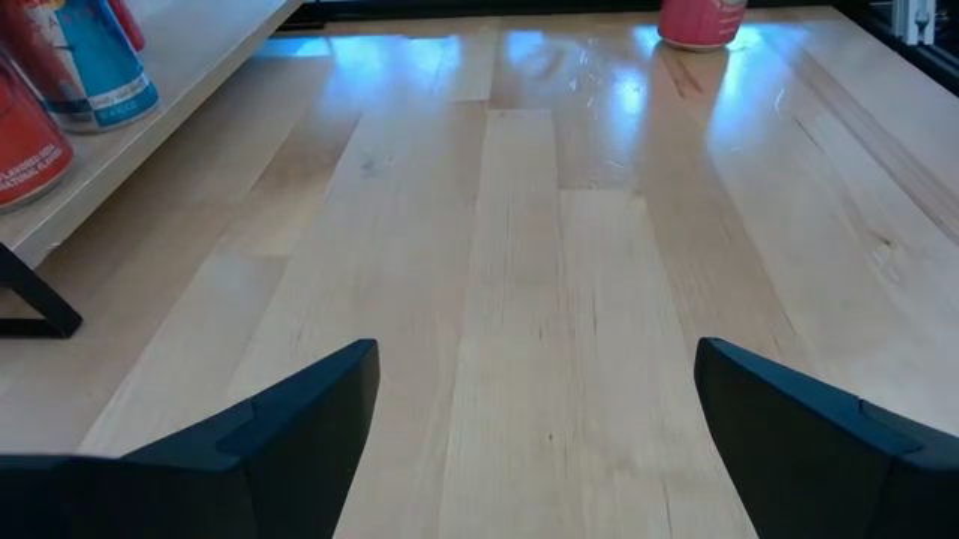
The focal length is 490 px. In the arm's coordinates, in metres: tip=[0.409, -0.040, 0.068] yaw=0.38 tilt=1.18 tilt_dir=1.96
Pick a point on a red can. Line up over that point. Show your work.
Red can: at (711, 27)
Spot straight below the gripper: (523, 500)
Error right in the picture ≈ 0.171 m
Error up in the picture ≈ 0.350 m
Picture right, in the arm's axes = (cos(yaw), sin(yaw)) = (cos(0.38), sin(0.38)) = (0.929, 0.371)
Picture up, in the arm's axes = (-sin(yaw), cos(yaw)) = (-0.371, 0.929)
Move = error right × picture right + error up × picture up = 0.171 × (0.929, 0.371) + 0.350 × (-0.371, 0.929) = (0.029, 0.389) m
Goal = tip + move = (0.409, -0.040) + (0.029, 0.389) = (0.438, 0.349) m
Length of the move = √(0.029² + 0.389²) = 0.390 m
Lined up already (within 0.02 m)? 0.390 ≥ 0.02, so no
